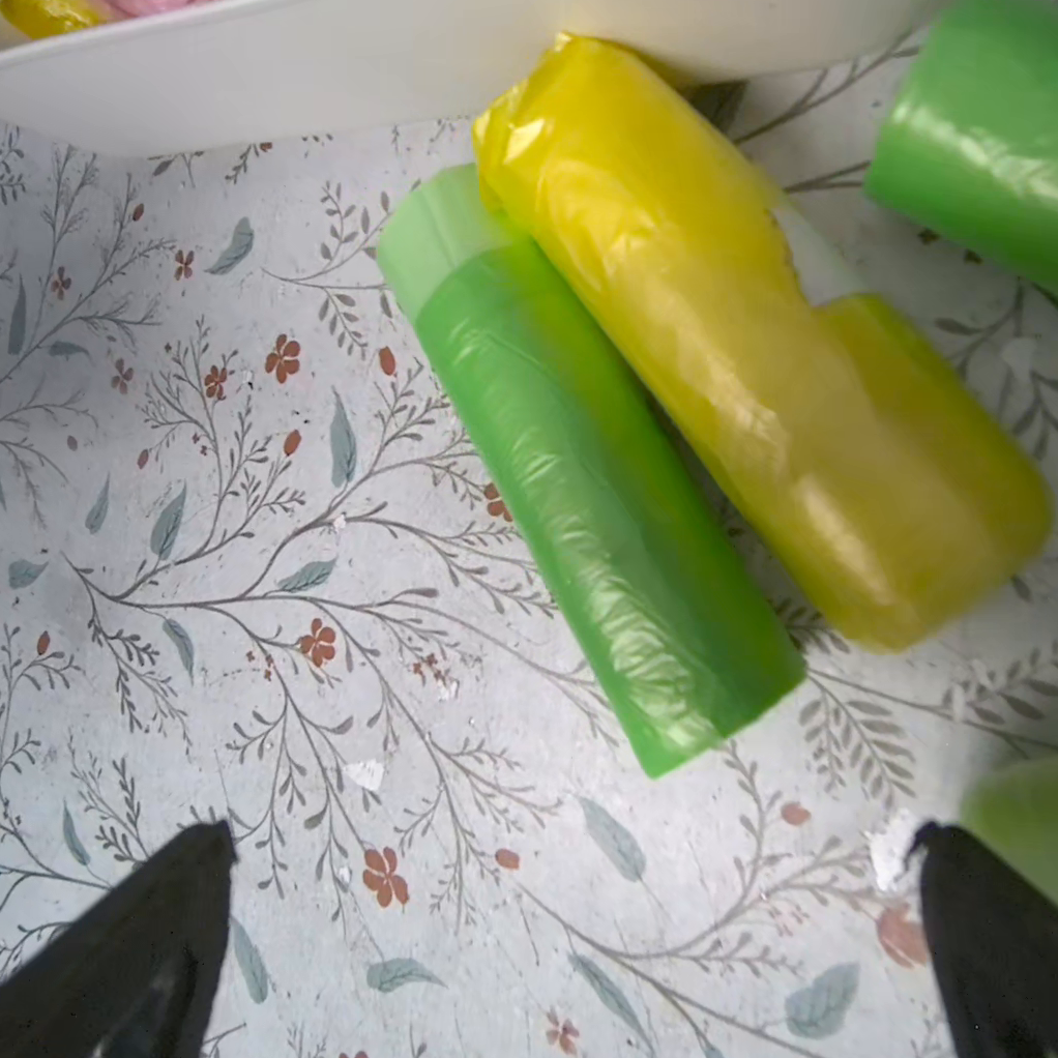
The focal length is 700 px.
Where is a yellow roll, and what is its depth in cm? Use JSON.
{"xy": [829, 418], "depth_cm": 13.3}
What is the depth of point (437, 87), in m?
0.192
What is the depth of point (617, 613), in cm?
15.2
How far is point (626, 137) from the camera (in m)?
0.147
